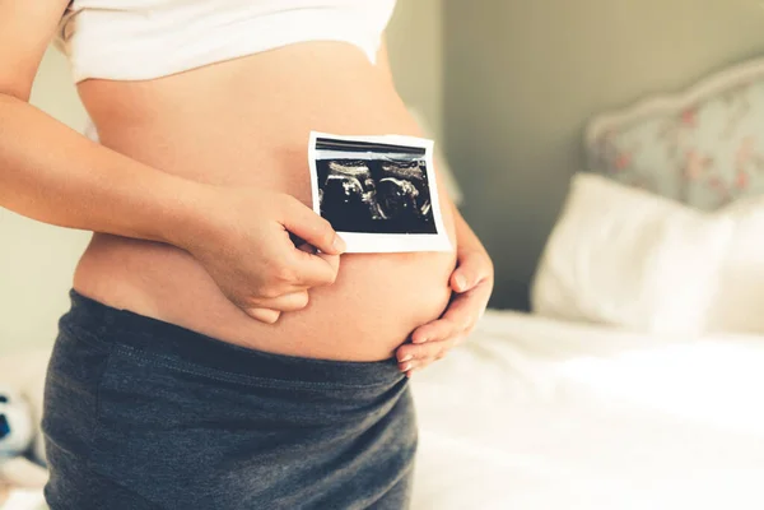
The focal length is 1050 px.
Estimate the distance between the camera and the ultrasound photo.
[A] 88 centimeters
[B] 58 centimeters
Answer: A
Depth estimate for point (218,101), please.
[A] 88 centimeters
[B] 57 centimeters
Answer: A
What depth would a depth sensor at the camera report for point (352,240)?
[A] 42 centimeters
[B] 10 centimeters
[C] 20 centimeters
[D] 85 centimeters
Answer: D
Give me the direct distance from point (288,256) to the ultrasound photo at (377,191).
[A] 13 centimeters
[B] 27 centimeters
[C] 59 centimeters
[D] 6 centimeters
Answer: A
